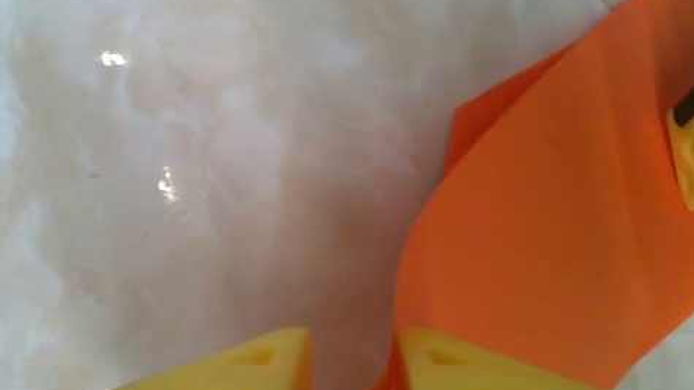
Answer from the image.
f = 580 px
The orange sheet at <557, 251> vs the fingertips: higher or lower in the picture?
In the picture, the orange sheet at <557, 251> appears higher than the fingertips.
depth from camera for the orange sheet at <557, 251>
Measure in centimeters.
Roughly 15.3 cm from the viewpoint.
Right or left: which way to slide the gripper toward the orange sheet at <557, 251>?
It's right for the orange sheet at <557, 251>.
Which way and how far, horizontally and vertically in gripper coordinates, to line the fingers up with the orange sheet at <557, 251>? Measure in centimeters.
Shift 5.5 cm to the right and 2.2 cm down.
